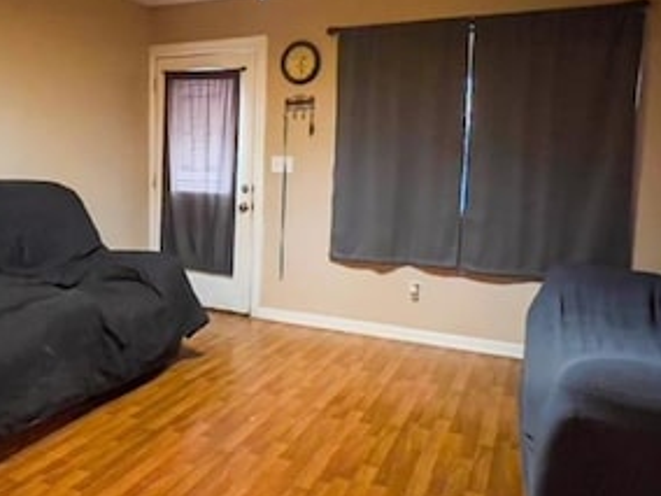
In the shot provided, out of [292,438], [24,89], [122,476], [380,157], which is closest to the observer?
[122,476]

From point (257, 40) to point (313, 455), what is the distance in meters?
2.84

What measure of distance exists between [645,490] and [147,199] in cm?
369

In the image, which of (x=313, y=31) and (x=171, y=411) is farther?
(x=313, y=31)

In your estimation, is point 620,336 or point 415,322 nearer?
point 620,336

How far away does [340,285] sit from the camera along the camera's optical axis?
4.08 meters

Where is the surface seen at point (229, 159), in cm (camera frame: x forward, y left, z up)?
(421, 77, 64)

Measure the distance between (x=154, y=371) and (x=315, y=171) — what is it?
1.76 m

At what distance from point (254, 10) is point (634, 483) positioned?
3507mm

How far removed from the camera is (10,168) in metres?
3.18

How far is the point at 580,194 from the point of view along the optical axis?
353 centimetres

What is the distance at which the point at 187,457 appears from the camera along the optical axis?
2195 mm

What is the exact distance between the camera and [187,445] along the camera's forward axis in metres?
2.28

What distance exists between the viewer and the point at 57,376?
7.33ft

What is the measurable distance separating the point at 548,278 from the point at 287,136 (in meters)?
1.86

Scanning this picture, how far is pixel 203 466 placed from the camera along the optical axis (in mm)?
2141

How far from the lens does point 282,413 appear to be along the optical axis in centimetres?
267

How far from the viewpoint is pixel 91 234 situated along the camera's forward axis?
10.8 feet

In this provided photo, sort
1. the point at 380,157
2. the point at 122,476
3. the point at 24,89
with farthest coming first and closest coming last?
the point at 380,157 → the point at 24,89 → the point at 122,476

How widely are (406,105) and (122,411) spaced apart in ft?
8.03

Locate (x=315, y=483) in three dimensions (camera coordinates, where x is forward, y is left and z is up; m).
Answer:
(2.13, 0.08, -0.83)

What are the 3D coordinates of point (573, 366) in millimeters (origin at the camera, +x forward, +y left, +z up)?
(1735, -626, -317)

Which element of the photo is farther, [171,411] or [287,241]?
[287,241]
